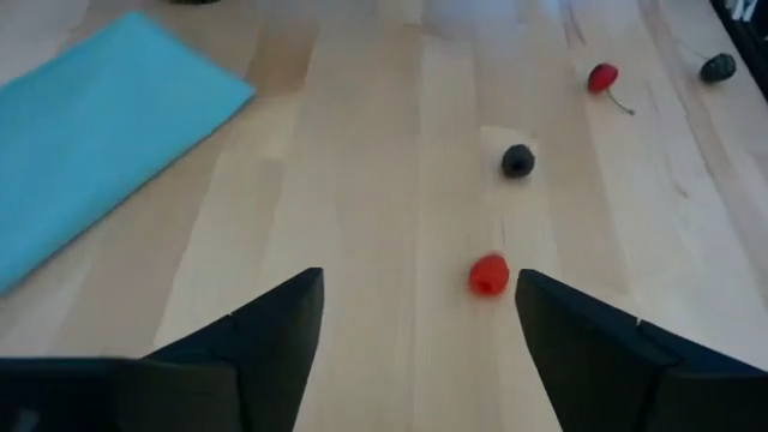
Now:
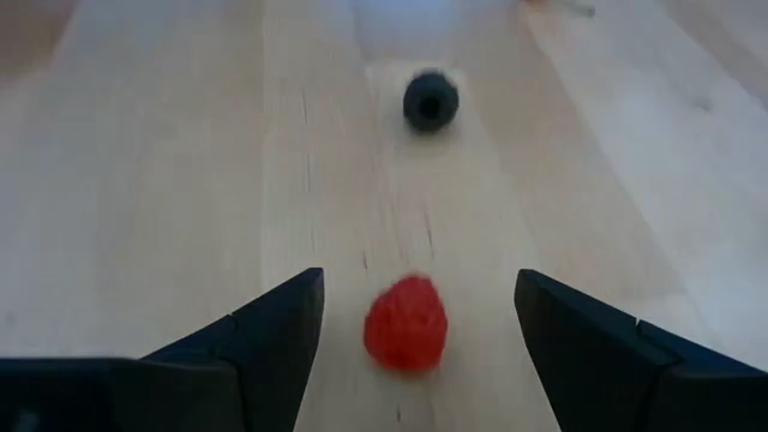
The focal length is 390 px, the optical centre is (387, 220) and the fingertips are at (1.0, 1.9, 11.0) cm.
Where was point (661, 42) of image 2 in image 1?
[673, 142]
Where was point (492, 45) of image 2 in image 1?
[561, 125]
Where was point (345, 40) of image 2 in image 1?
[469, 105]
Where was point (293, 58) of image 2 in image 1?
[437, 113]
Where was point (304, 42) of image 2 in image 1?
[444, 102]
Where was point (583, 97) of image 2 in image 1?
[608, 171]
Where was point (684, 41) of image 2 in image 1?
[688, 144]
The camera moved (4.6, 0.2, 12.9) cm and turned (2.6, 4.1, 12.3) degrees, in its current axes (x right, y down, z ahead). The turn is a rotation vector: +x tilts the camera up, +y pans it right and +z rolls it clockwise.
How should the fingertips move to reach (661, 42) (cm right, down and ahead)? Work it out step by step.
Match in image 1: (673, 142)
Lens distortion: small
With the camera's turn undone = (673, 142) rotated by (-2.6, -4.1, -12.3) degrees = (610, 111)
Disparity in y = 111 - 42 = 69 px
Pixels from centre = 111 - 220 = -109 px
Depth = (focal length * move down - pixels from centre * move ahead) / disparity = (390 * 0.2 - (-109) * 12.9) / 69 = (78 - (-1406.1)) / 69 = 1484.1 / 69 = 21.5 cm
Right of the camera ~ 15.3 cm
Down from the camera ~ -10.0 cm
From the fingertips = (right, down, depth) - fingertips = (15.3, -10.0, 21.5) - (1.0, 1.9, 11.0) = (14.3, -11.9, 10.5) cm
Would the fingertips close on that exact spot? no
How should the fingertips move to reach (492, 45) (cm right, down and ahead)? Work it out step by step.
Match in image 1: (561, 125)
Lens distortion: small
With the camera's turn undone = (561, 125) rotated by (-2.6, -4.1, -12.3) degrees = (506, 115)
Disparity in y = 115 - 45 = 70 px
Pixels from centre = 115 - 220 = -105 px
Depth = (focal length * move down - pixels from centre * move ahead) / disparity = (390 * 0.2 - (-105) * 12.9) / 70 = (78 - (-1354.5)) / 70 = 1432.5 / 70 = 20.5 cm
Right of the camera = (x - centre x) * depth / focal length = (492 - 387) * 20.5 / 390 = 5.5 cm
Down from the camera = (y - centre y) * depth / focal length = (45 - 220) * 20.5 / 390 = -9.2 cm
From the fingertips = (right, down, depth) - fingertips = (5.5, -9.2, 20.5) - (1.0, 1.9, 11.0) = (4.5, -11.1, 9.5) cm
Would the fingertips close on that exact spot? no
